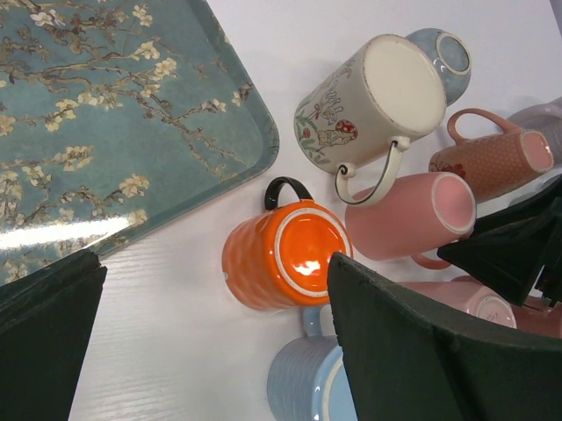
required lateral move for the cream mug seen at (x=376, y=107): Right.
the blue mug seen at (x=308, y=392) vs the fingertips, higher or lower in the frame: Lower.
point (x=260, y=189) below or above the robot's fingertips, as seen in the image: Above.
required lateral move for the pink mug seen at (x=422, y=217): Right.
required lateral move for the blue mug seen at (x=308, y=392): Right.
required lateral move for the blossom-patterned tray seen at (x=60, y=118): Left.
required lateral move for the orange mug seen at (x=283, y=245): Right.
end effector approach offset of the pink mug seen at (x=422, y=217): 0.133m.
